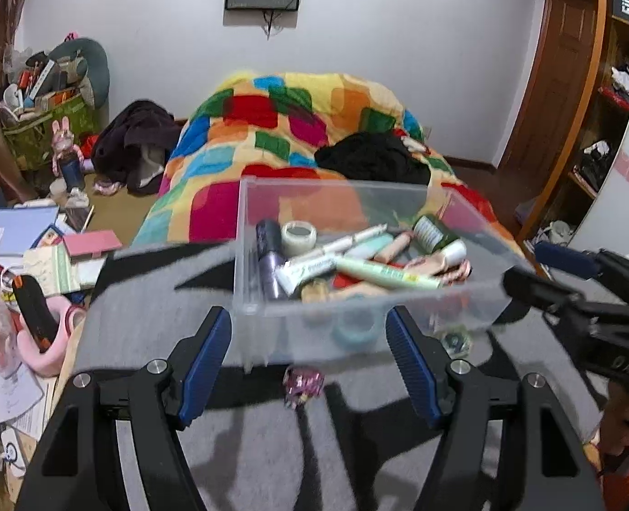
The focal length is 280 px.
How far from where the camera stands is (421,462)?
0.143 meters

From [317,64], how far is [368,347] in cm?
168.9

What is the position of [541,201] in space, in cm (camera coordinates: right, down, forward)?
(120.3, -26.3, 109.8)

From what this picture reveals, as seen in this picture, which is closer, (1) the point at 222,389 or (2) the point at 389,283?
(1) the point at 222,389

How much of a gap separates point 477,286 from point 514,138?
244.6 centimetres

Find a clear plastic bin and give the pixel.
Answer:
(264, 337)

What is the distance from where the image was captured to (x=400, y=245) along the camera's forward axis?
0.303 meters

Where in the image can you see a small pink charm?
(303, 383)

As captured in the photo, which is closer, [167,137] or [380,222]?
[380,222]

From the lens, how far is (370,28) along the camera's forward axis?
4.059ft

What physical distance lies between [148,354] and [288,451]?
0.408ft

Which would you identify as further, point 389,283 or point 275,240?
point 275,240

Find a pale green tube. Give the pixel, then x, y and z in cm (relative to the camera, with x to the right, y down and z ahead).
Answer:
(385, 273), at (6.2, 1.6, 23.8)

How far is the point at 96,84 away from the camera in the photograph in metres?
0.982

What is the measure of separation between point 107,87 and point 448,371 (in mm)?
1859

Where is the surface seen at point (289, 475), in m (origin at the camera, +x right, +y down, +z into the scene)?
(-0.015, 0.138, 0.134)

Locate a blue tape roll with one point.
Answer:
(358, 326)

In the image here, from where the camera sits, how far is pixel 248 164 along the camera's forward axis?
574mm

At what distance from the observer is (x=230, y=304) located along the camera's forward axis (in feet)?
0.754

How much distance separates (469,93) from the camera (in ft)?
5.333

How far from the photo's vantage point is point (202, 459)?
132 mm
